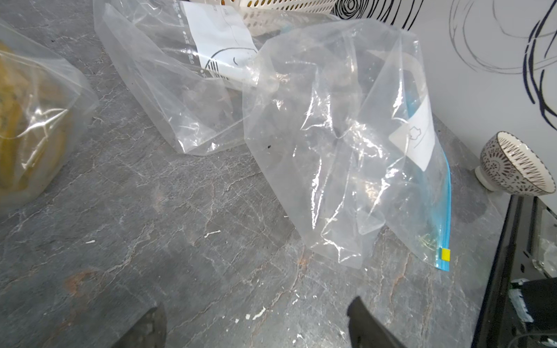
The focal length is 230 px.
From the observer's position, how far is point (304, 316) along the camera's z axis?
202 mm

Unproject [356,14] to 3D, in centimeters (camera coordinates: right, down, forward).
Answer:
(18.8, -37.2, 62.3)

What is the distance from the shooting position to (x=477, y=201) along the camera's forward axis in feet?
1.40

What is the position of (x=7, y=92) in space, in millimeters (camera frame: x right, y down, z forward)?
(-130, -37, 100)

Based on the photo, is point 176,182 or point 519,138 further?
point 519,138

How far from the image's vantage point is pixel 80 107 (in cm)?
12.7

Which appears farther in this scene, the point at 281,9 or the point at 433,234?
the point at 281,9

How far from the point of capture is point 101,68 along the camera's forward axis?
23.7 centimetres

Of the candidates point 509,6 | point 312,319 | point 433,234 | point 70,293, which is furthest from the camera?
point 509,6

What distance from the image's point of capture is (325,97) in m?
0.19

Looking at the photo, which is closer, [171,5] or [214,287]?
[214,287]

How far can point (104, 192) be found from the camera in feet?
0.59

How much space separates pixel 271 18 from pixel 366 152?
30.6 cm

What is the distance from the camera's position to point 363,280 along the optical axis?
0.813 feet

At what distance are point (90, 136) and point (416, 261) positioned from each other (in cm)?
37.2

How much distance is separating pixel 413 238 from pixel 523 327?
159mm

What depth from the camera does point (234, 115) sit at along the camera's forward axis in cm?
24.6

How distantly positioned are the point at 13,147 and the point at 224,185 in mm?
152

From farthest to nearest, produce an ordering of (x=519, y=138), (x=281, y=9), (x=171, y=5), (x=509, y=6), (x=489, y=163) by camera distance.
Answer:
(x=519, y=138) > (x=509, y=6) > (x=489, y=163) > (x=281, y=9) > (x=171, y=5)

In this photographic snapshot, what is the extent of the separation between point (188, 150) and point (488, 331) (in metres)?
0.38

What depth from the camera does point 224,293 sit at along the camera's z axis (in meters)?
0.18

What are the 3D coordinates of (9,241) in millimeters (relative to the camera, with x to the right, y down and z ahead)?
(-182, 43, 138)

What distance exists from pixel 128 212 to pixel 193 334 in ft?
0.34
